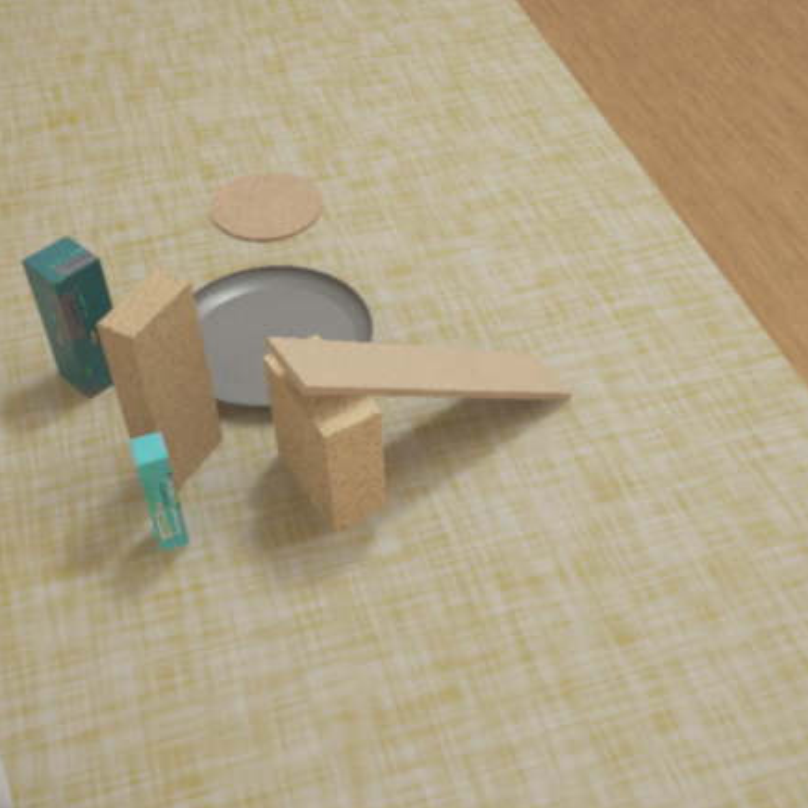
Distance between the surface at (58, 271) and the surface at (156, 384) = 115mm
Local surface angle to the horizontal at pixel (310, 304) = 0 deg
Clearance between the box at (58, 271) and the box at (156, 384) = 71mm
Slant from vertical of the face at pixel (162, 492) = 0 deg
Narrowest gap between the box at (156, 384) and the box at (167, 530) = 20mm
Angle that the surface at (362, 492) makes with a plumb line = 0 deg
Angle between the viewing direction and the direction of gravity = 44 deg
